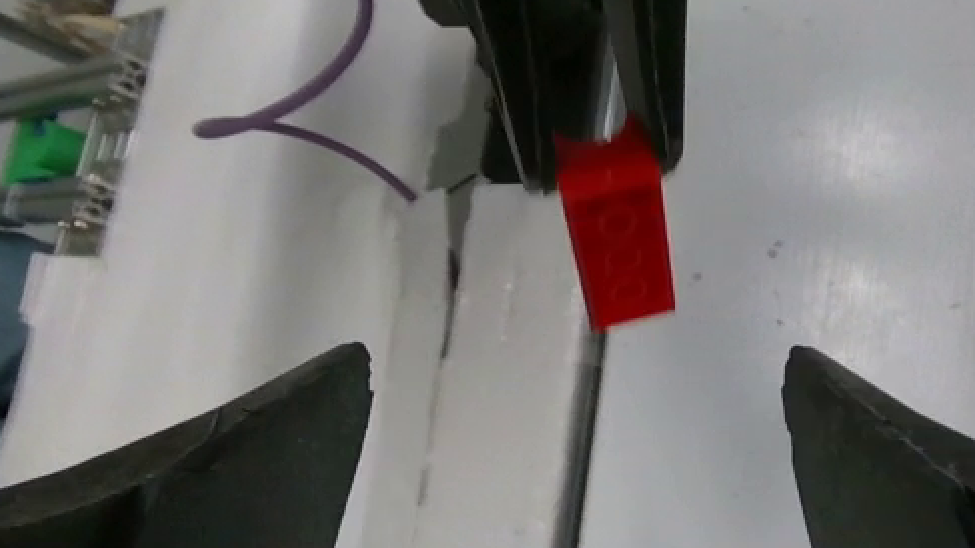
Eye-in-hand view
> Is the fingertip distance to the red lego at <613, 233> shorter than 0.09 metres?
Yes.
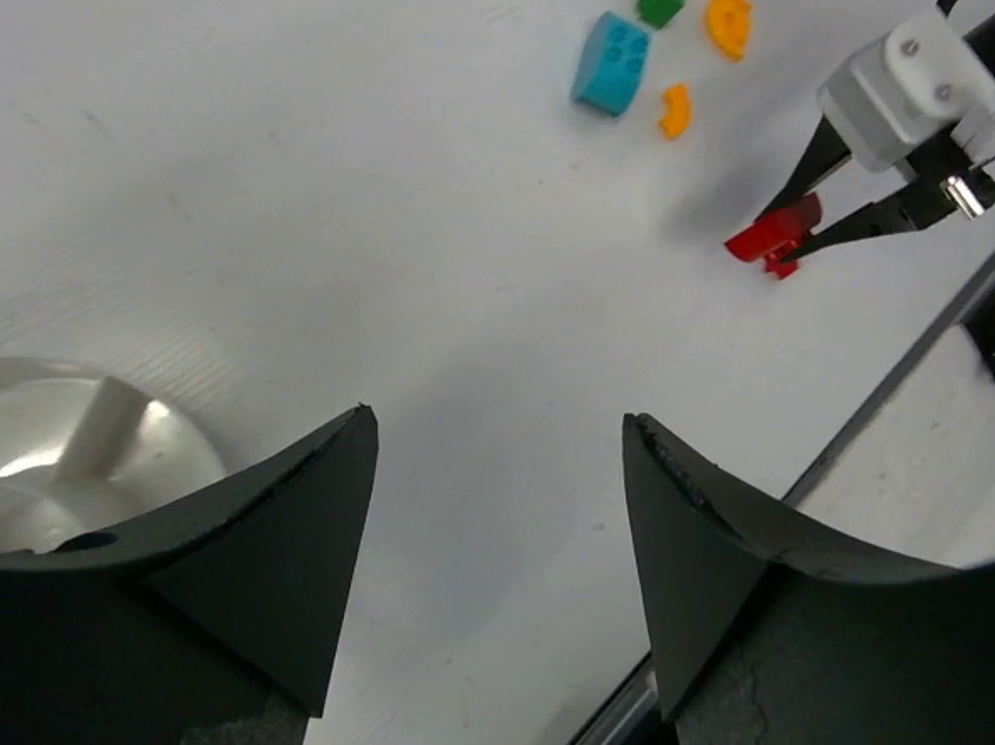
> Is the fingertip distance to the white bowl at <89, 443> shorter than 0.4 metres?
Yes.
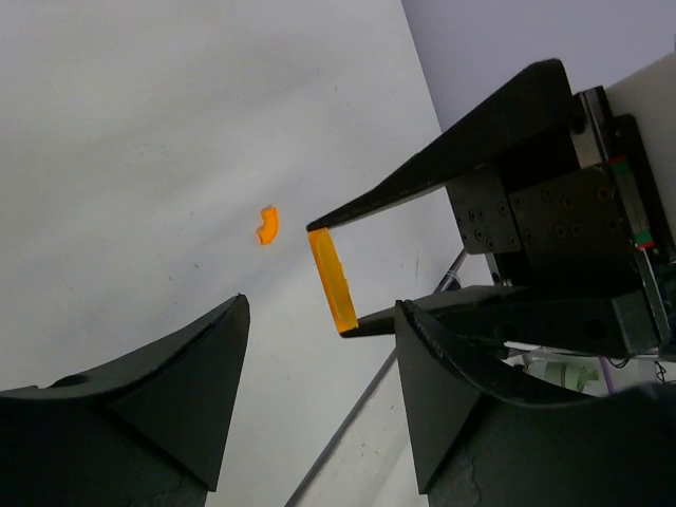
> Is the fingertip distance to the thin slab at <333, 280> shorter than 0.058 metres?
Yes.
